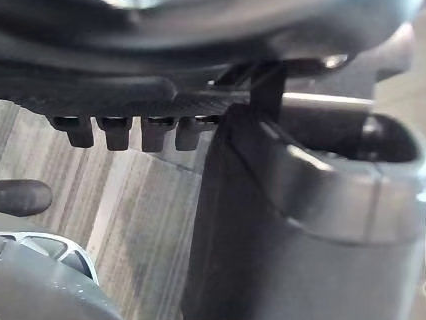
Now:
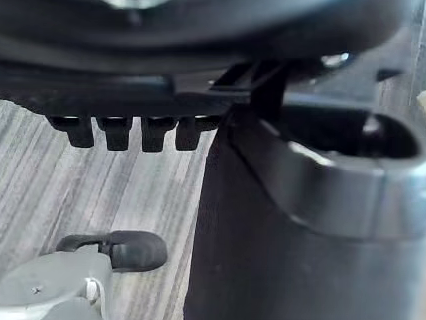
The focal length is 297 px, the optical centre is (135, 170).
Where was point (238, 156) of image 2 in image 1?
on the gripper
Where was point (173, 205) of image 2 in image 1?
[58, 154]
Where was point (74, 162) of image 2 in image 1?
out of view
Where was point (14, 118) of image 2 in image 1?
out of view
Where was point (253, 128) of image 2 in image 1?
on the gripper
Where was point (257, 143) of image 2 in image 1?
on the gripper
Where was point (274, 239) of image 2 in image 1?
on the gripper
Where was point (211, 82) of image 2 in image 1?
on the gripper
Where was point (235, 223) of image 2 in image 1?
on the gripper
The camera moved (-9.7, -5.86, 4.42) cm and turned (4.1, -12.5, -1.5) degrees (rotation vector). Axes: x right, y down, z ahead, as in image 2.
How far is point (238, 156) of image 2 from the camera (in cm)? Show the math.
Match in image 1: it moves with the camera, so can't triangulate
Depth ≈ 6.0 cm
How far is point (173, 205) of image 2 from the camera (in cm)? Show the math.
Match in image 1: (58, 154)
Lens distortion: small
Without the rotation = (58, 154) rotated by (-4.1, 12.5, 1.5) degrees = (125, 174)
Disparity in x = 125 − 173 = -48 px
Pixels from centre = 125 − 135 = -10 px
Depth = (focal length × move right − pixels from centre × move ahead) / disparity = (297 × (-9.7) − (-10) × 4.42) / (-48) = (-2880.9 − (-44.2)) / (-48) = -2836.7 / (-48) = 59.1 cm
